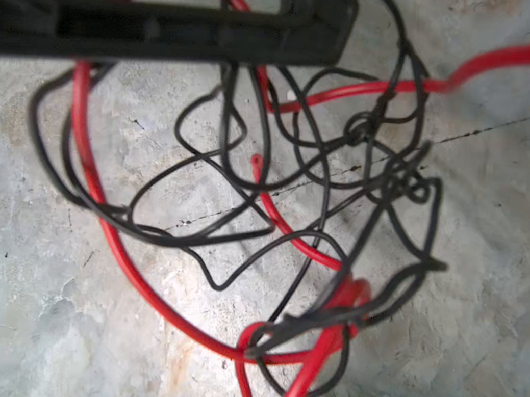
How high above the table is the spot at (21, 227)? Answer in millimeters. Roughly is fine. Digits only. 0
